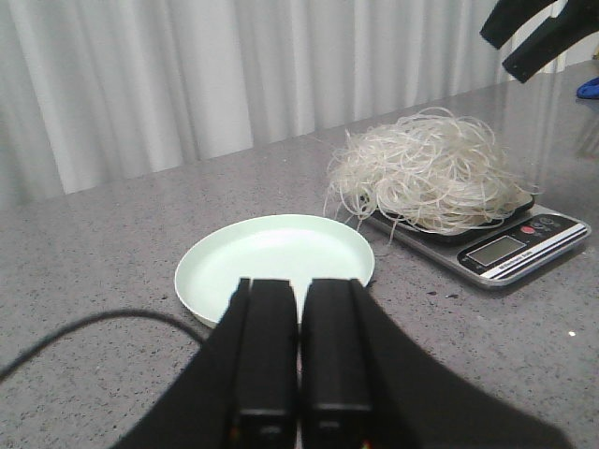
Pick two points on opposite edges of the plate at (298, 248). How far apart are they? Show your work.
Real size ≈ 18.4 cm
Edges: (175, 277), (373, 260)
Apparent size = √((373 − 175)² + (277 − 260)²) = 199 px
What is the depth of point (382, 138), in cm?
47.6
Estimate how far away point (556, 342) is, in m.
0.338
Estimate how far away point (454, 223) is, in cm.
43.6
